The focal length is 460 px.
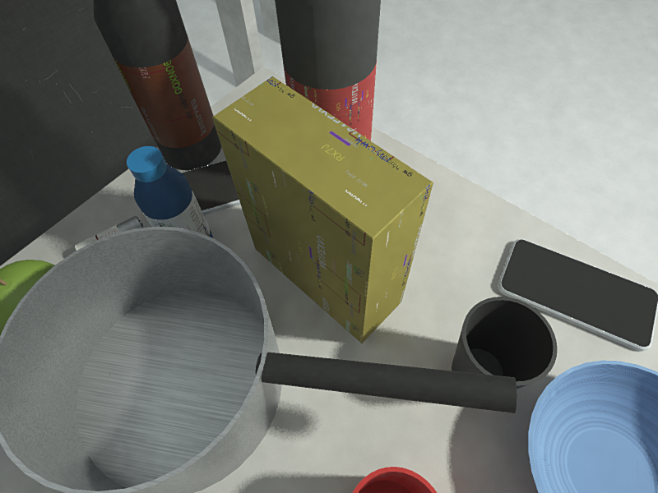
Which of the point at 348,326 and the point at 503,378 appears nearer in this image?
the point at 503,378

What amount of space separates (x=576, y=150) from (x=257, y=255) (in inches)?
63.83

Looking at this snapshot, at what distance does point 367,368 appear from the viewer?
30.6 centimetres

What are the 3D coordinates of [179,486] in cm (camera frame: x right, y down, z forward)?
(-10.6, 17.0, 32.5)

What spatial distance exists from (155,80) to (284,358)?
308mm

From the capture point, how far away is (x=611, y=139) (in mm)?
1741

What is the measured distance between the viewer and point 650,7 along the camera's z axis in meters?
2.153

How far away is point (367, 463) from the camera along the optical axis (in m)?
0.392

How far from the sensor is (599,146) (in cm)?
172.3

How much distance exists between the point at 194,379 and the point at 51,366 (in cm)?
12.0

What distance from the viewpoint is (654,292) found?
0.457 metres

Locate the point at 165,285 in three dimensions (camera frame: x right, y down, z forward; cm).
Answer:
(-16.5, 3.9, 46.2)

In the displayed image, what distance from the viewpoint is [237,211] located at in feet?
1.746

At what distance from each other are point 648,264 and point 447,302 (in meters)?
1.344

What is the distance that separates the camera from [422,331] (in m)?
0.451

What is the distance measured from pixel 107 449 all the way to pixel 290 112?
1.076 ft

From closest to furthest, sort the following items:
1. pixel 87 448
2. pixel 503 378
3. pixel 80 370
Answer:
pixel 503 378
pixel 87 448
pixel 80 370

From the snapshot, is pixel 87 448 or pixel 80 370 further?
pixel 80 370

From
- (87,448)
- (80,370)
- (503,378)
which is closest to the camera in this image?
(503,378)

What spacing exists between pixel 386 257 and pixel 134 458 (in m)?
0.282

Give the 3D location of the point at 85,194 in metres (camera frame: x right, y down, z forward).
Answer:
(-0.438, -0.094, 0.821)

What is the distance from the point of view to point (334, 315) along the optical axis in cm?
45.1
